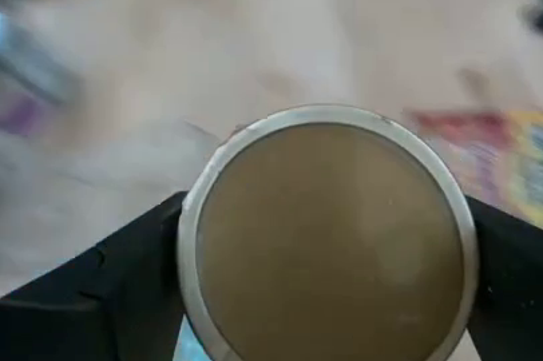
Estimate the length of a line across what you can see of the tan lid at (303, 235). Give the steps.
Actual size: about 5.6 cm
Endpoints: (181, 235), (474, 235)
Size in the image = 474 - 181 = 293 px
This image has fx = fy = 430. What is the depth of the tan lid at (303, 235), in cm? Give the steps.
Distance from the camera = focal length * actual size / size in the image = 430 * 5.6 / 293 = 8.2 cm
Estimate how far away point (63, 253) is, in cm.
38.2
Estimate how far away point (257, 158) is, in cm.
8.1
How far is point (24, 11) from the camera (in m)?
0.530
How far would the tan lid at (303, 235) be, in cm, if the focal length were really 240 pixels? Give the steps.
Distance from the camera = focal length * actual size / size in the image = 240 * 5.6 / 293 = 4.6 cm
